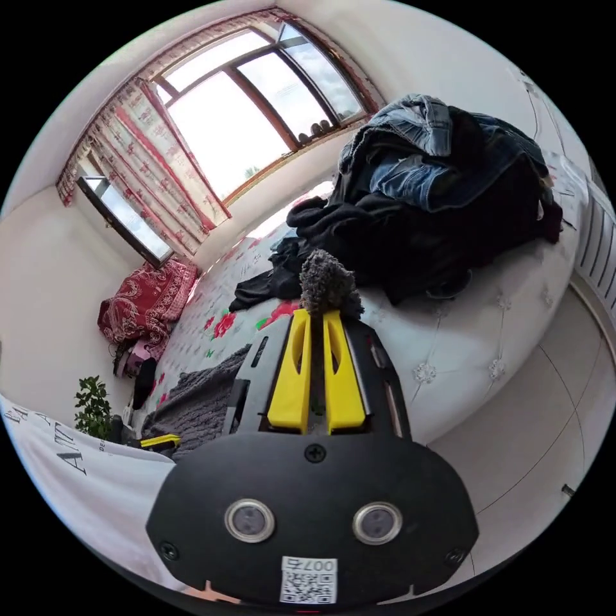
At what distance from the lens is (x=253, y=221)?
194.3 centimetres

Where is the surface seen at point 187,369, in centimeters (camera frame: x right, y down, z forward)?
(-60.4, 28.3, 77.9)

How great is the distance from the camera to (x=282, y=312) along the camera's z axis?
61.4 centimetres

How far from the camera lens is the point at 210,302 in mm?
1152

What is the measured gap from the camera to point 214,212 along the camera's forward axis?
5.597 ft

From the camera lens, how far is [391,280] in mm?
373

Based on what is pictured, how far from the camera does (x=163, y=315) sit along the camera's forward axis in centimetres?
136.4

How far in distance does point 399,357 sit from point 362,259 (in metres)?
0.23

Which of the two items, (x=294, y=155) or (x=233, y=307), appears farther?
(x=294, y=155)

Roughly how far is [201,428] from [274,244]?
1.02 metres

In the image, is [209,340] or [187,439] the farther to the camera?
[209,340]

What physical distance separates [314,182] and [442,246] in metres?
2.13

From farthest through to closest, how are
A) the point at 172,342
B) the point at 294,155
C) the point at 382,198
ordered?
the point at 294,155 → the point at 172,342 → the point at 382,198

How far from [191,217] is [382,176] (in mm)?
2131

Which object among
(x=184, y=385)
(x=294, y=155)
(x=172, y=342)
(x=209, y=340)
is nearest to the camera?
(x=184, y=385)

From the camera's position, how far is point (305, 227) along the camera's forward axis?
0.61 m

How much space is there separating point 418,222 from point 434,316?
19.2 centimetres

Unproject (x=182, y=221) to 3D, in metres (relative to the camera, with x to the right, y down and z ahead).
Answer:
(-1.397, -1.037, 1.609)

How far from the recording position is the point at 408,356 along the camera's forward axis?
31.1 cm

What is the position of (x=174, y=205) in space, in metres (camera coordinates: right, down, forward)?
(-1.466, -1.190, 1.479)

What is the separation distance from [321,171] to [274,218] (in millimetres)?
934

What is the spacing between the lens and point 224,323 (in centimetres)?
83.0

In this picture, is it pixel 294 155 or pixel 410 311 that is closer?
pixel 410 311
